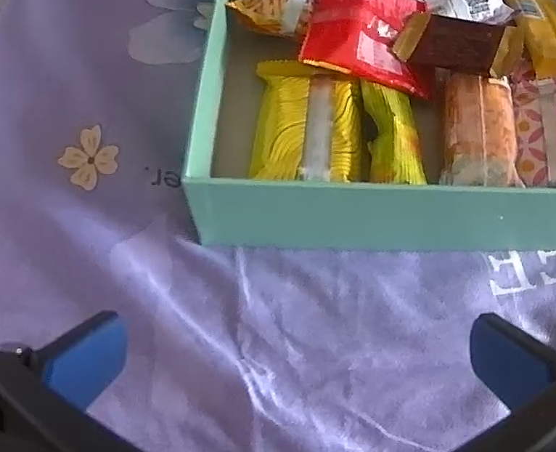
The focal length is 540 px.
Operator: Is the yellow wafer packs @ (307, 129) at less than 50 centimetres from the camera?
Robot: Yes.
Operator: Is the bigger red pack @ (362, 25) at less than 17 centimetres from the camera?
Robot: No.
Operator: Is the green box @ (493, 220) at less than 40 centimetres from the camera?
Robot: Yes.
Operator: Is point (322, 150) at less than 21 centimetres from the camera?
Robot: No.
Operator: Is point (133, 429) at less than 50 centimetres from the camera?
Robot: Yes.
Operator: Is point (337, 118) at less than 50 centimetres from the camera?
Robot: Yes.
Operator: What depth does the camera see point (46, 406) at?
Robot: 7.6 centimetres.
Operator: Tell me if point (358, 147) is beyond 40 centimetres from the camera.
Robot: No.
